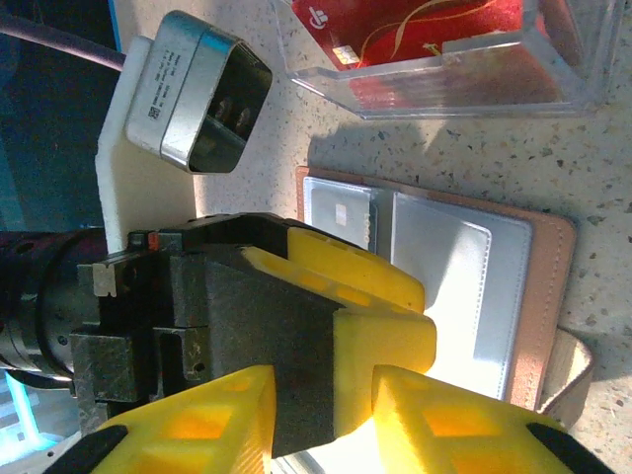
Tool tip moves 0.03 m along its heading. Still short of the holder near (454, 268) afterwards? (Y/N) Y
Operator question: is the strap on the right of the gripper? (Y/N) Y
Tell me how far the end effector's fingertips are from the cards. 0.111 m
Align with the holder: left or right? Right
Teleop check — nudging the hand 0.044 m forward, would it still be short of the strap? (Y/N) N
